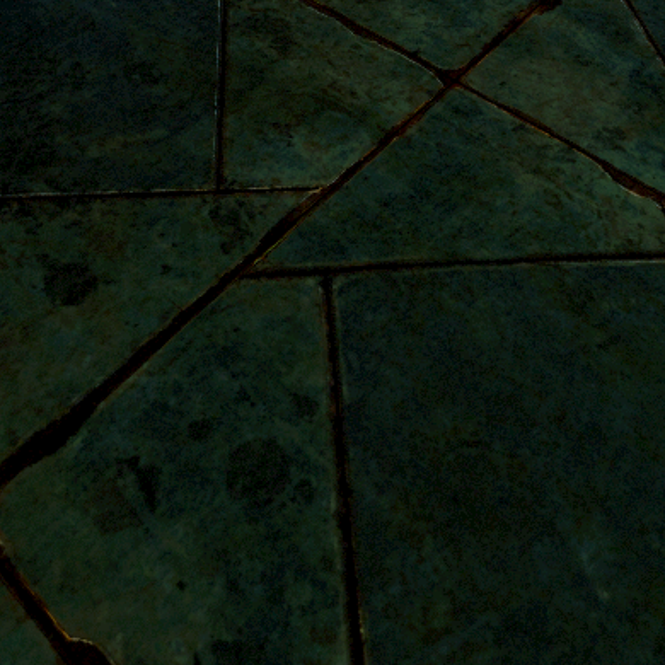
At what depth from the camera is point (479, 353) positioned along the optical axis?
308 centimetres

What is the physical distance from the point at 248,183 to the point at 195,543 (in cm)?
214

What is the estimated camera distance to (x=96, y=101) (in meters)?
3.99

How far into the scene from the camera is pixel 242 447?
9.65 feet

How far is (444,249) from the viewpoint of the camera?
3373mm

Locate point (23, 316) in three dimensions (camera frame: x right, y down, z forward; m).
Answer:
(-1.73, -0.12, 3.29)

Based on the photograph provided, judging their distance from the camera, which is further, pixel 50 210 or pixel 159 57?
pixel 159 57

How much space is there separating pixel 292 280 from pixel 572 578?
82.9 inches

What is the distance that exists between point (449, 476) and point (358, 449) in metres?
0.47

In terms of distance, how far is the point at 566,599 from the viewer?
8.52ft

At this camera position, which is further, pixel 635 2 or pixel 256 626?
pixel 635 2

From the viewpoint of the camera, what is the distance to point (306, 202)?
356cm

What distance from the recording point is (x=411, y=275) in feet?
10.9

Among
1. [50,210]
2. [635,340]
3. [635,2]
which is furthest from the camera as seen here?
[635,2]

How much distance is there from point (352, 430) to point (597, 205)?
2.23m

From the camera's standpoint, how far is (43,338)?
3231mm

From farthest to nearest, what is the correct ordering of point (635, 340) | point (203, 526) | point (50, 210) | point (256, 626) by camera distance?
point (50, 210) → point (635, 340) → point (203, 526) → point (256, 626)

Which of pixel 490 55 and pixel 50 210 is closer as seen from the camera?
pixel 50 210

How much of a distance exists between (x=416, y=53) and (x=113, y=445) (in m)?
3.53

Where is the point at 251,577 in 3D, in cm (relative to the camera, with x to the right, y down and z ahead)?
(-35, 108, 271)

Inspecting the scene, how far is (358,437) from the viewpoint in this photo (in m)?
2.93

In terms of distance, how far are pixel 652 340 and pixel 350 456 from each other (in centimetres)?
187

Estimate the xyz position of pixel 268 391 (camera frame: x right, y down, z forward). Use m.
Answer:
(-0.33, 0.29, 3.05)
